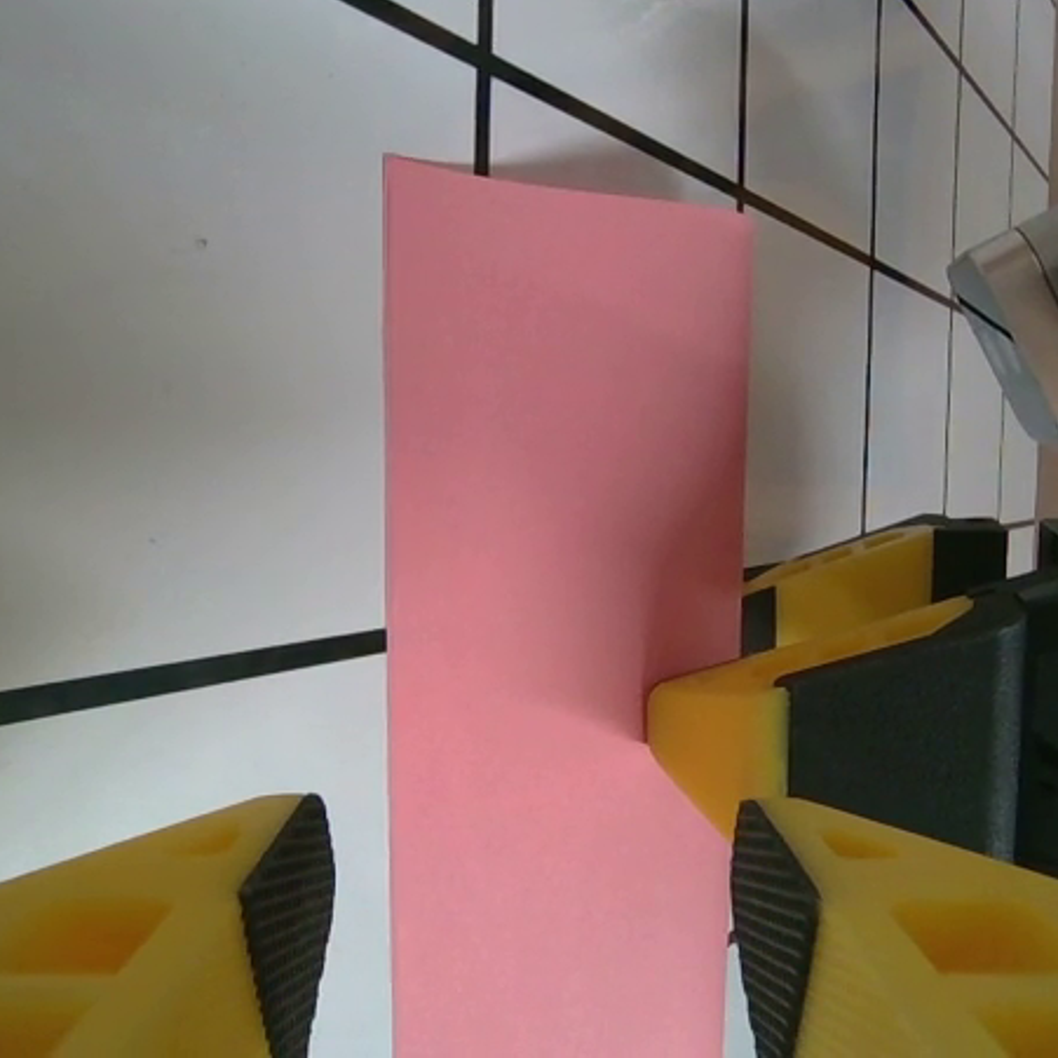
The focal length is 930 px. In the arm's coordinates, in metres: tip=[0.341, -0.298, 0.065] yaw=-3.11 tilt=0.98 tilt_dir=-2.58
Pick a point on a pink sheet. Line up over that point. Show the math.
Pink sheet: pixel (566, 329)
Where the gripper would land: (215, 742)
Gap right in the image ≈ 0.071 m
Gap up in the image ≈ 0.065 m
Image right, in the arm's axes = (cos(yaw), sin(yaw)) = (cos(-3.11), sin(-3.11)) = (-1.000, -0.032)
Image up, in the arm's axes = (-sin(yaw), cos(yaw)) = (0.032, -1.000)
Move = gap right × image right + gap up × image up = 0.071 × (-1.000, -0.032) + 0.065 × (0.032, -1.000) = (-0.069, -0.067) m
Target = tip + move = (0.341, -0.298) + (-0.069, -0.067) = (0.272, -0.365) m
Distance to move = √((-0.069)² + (-0.067)²) = 0.096 m
Lined up already (within 0.02 m)? 0.096 ≥ 0.02, so no
